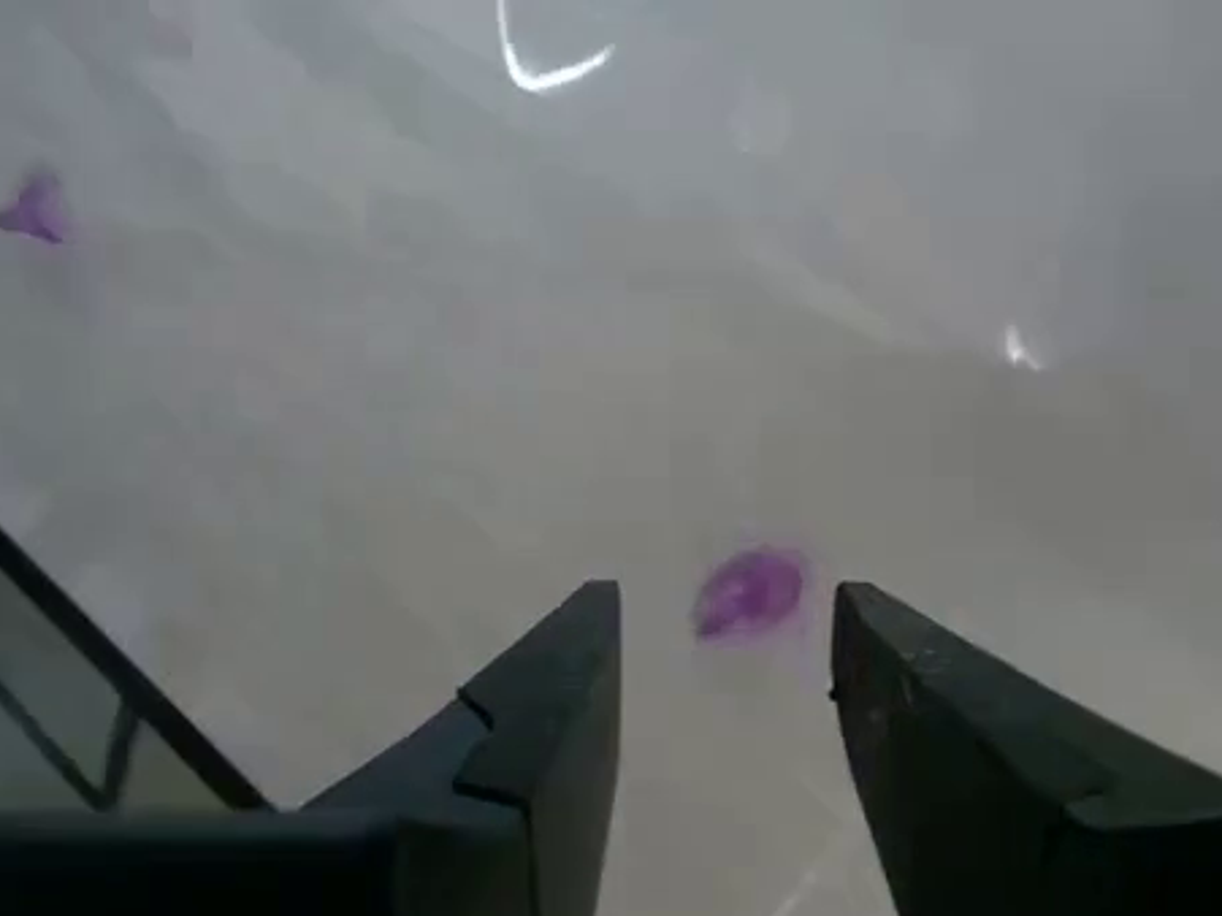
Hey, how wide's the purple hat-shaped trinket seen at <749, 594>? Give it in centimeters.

2.1

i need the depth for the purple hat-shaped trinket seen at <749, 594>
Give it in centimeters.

16.9

